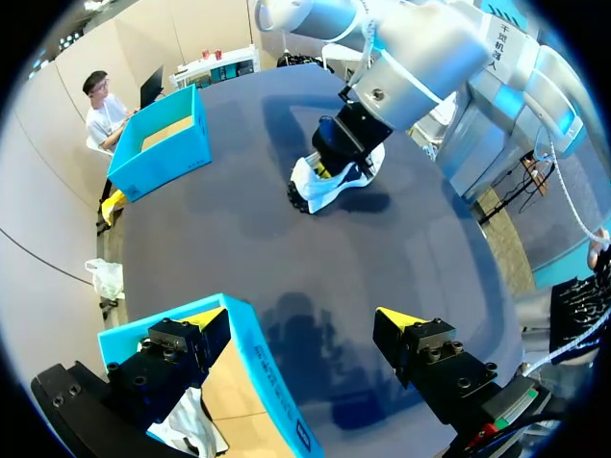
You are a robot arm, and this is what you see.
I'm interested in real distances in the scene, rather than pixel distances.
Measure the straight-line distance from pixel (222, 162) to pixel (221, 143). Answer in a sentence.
It's about 89 mm.

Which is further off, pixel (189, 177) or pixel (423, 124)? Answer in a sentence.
Pixel (423, 124) is the more distant one.

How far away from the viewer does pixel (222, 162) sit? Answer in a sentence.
It's 520 mm away.

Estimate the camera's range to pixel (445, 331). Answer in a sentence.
The camera is 62 mm from pixel (445, 331).

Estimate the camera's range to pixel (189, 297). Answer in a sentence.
The camera is 358 mm from pixel (189, 297).

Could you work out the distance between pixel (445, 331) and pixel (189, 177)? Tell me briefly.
Close to 615 mm.

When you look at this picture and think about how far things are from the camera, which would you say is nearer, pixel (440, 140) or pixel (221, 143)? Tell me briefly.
pixel (221, 143)

